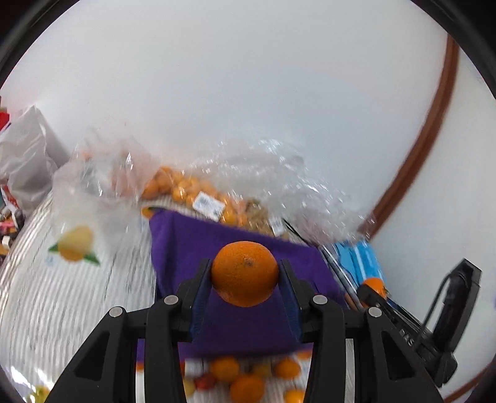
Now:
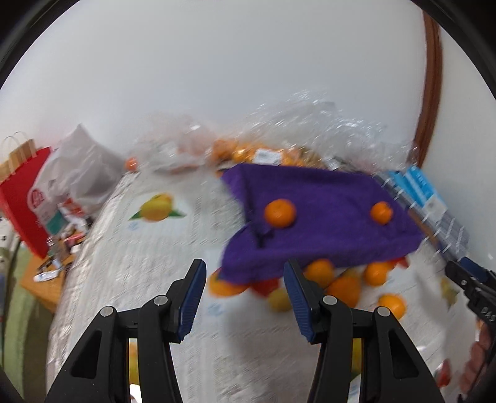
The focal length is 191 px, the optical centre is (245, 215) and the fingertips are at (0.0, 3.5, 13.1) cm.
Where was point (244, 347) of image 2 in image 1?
out of view
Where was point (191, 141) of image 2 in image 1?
[127, 169]
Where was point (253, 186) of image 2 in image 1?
[180, 243]
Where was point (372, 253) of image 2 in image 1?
[284, 351]
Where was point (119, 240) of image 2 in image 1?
[36, 273]
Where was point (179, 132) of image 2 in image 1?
[117, 156]
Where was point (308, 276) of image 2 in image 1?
[212, 370]
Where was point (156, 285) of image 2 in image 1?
[64, 342]
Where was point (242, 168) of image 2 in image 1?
[173, 218]
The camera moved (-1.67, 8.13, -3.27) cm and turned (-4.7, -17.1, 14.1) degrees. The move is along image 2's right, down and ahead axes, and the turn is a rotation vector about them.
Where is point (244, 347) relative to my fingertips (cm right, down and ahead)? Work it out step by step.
Same point in image 1: out of view, so can't triangulate
Estimated depth ≈ 14.6 cm
Right of the camera ≈ -0.1 cm
Down from the camera ≈ 12.2 cm
From the fingertips = (right, down, depth) - fingertips = (-0.1, 12.2, 14.6) - (0.0, 3.5, 13.1) = (-0.1, 8.7, 1.5) cm
Between the fingers? no
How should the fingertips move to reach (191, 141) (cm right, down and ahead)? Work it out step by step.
Same point in image 1: (127, 169)
Lens distortion: too large to triangulate
Estimated depth ≈ 26.8 cm
Right of the camera ≈ -8.2 cm
Down from the camera ≈ -11.2 cm
From the fingertips = (right, down, depth) - fingertips = (-8.2, -11.2, 26.8) - (0.0, 3.5, 13.1) = (-8.2, -14.7, 13.7) cm
Between the fingers? no
